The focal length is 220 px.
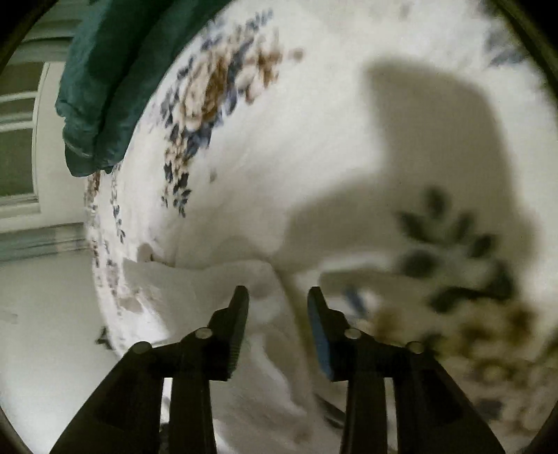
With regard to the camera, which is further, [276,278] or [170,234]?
[170,234]

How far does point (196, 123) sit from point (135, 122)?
0.248 meters

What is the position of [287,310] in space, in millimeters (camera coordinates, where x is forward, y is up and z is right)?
(158, -56, 8)

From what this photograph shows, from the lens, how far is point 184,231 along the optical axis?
232 mm

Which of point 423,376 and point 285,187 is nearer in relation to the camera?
point 423,376

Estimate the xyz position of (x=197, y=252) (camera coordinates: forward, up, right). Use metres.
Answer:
(0.221, -0.016, -0.087)

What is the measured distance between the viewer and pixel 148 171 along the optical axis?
0.289 metres

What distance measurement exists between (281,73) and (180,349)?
20.0 cm

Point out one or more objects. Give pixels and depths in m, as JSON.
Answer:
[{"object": "white garment", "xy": [223, 279], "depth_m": 0.190}, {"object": "floral blanket", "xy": [314, 147], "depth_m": 0.135}]

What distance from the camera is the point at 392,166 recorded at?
10.7 centimetres

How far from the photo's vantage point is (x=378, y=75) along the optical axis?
0.330ft

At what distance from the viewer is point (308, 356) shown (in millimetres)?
154

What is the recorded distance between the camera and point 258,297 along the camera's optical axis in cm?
17.0

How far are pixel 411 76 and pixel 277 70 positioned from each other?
110mm

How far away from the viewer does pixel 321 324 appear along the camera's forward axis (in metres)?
0.086

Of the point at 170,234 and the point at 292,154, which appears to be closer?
the point at 292,154

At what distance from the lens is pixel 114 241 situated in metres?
0.451

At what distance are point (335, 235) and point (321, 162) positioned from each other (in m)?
0.048
